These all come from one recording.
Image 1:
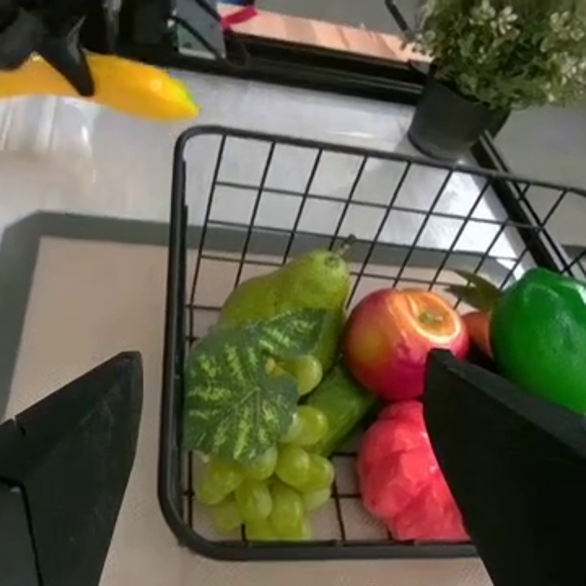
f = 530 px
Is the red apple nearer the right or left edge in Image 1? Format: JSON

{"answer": "right"}

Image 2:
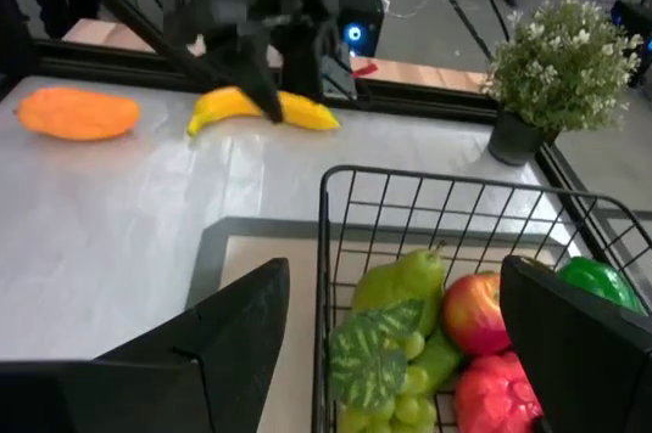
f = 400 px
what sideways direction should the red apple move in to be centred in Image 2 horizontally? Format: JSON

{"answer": "left"}

